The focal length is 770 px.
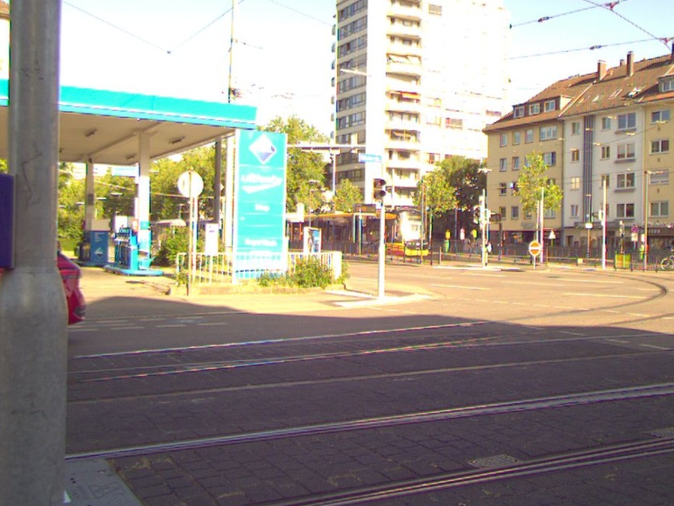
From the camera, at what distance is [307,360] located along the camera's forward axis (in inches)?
324

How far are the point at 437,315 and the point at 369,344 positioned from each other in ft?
12.4

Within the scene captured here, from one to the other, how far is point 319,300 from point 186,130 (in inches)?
489

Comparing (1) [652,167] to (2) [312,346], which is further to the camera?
(1) [652,167]

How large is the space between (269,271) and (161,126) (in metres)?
9.40

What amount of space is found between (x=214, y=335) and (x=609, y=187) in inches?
2787

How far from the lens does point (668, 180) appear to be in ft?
225

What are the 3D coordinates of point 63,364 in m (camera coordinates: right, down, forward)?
(-2.76, 1.08, 7.95)

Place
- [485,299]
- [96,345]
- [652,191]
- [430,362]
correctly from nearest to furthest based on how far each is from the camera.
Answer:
1. [430,362]
2. [96,345]
3. [485,299]
4. [652,191]

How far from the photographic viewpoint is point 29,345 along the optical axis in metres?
9.34

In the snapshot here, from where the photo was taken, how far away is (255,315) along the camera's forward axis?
43.9 ft

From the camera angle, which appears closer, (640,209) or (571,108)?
(640,209)

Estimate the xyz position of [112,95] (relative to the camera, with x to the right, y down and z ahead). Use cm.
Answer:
(-640, -432, 2221)

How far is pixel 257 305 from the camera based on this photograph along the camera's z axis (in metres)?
15.8

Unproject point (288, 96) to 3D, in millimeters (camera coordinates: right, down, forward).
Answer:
(-2088, -6475, 33047)

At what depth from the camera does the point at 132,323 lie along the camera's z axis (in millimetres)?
12092

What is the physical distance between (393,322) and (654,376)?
4.80 metres

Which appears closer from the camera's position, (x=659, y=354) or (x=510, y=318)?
(x=659, y=354)

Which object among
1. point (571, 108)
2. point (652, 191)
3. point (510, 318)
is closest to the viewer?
point (510, 318)

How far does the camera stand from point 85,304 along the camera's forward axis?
32.1 ft

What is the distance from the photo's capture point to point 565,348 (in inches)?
366

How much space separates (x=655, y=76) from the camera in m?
70.0

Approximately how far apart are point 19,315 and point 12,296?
0.23 metres
